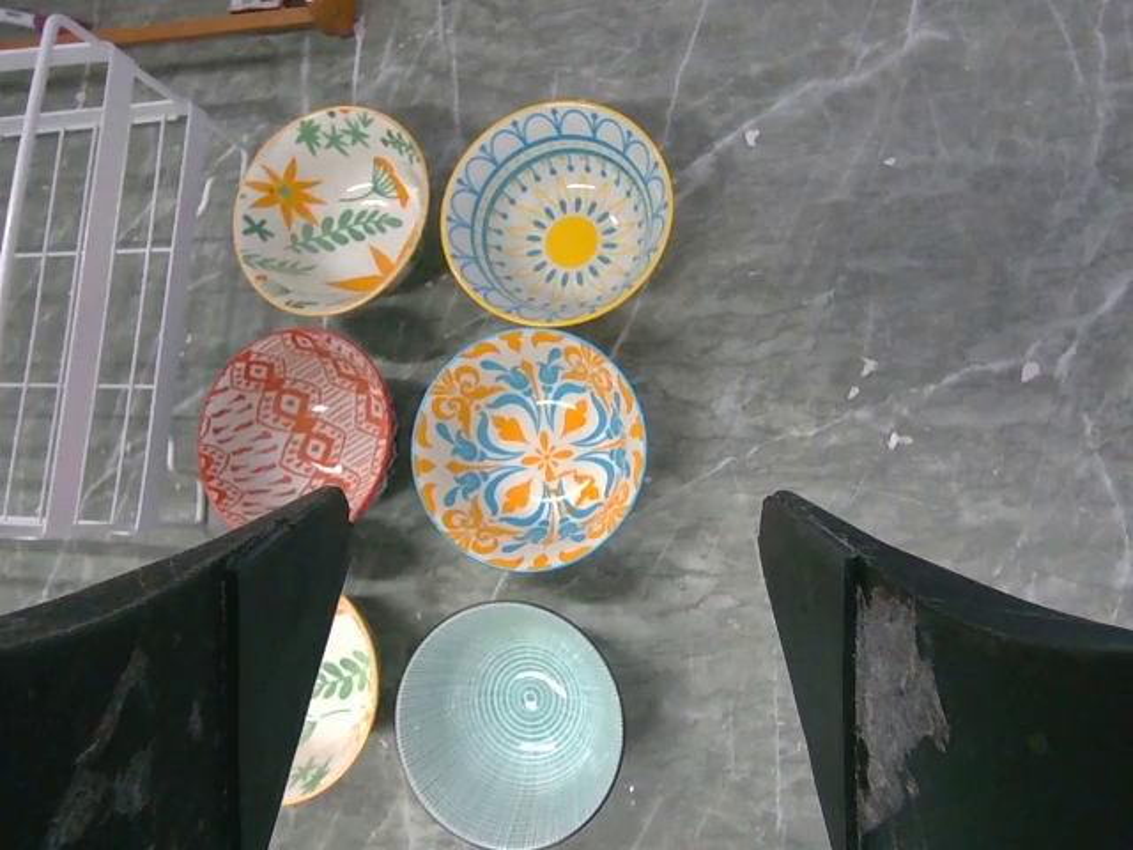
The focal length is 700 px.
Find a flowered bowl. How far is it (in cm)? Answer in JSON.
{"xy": [556, 211], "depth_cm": 40.5}
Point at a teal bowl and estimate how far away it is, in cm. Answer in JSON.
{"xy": [508, 703], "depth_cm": 37.0}
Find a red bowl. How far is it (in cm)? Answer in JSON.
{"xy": [296, 420], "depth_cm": 41.8}
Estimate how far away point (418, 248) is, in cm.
38.3
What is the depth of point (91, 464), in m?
0.463
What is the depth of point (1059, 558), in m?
0.336
